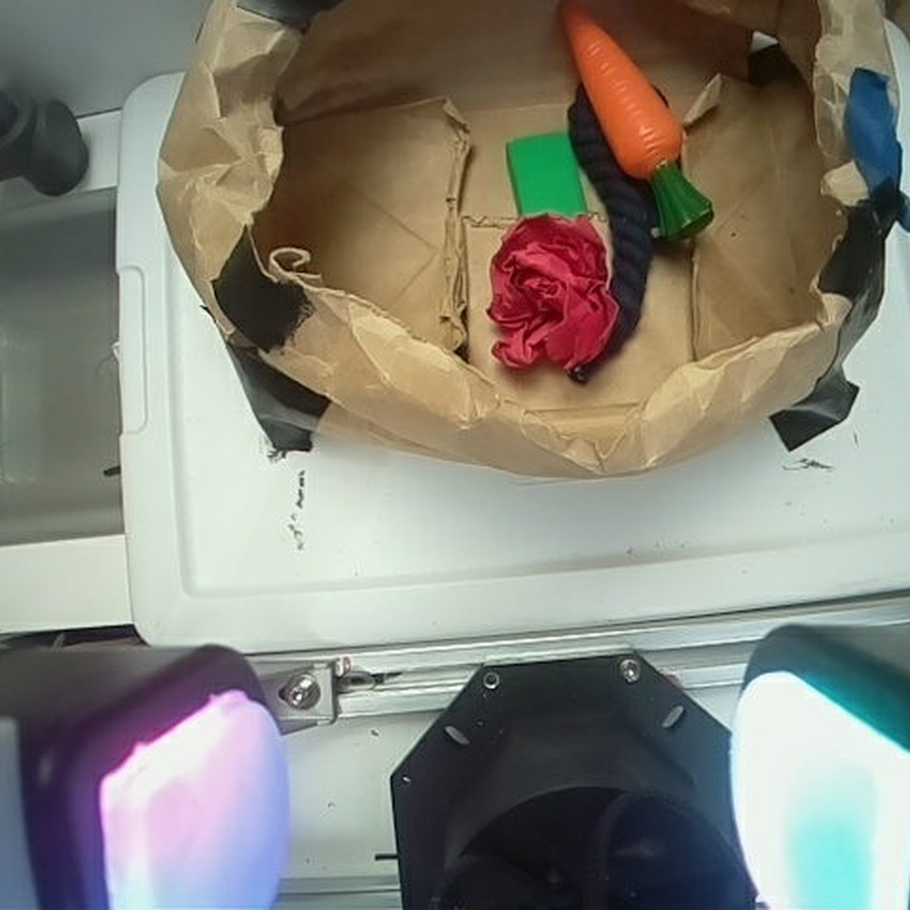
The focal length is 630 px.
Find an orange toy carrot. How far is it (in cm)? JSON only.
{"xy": [622, 91], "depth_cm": 26.3}
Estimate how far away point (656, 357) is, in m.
0.282
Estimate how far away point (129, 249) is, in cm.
30.4
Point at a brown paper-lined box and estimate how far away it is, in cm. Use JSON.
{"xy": [224, 171], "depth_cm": 19.0}
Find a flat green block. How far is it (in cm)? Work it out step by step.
Location: (546, 171)
Edge pixels: (510, 182), (579, 171)
Span in pixels = sqrt((579 - 510)^2 + (182 - 171)^2) = 70 px
Real span: about 3.2 cm
Distance = focal length * real span / span in pixels = 630 * 3.2 / 70 = 28.8 cm
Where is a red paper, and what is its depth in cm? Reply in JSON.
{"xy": [556, 292], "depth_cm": 23.7}
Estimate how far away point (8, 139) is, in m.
0.283
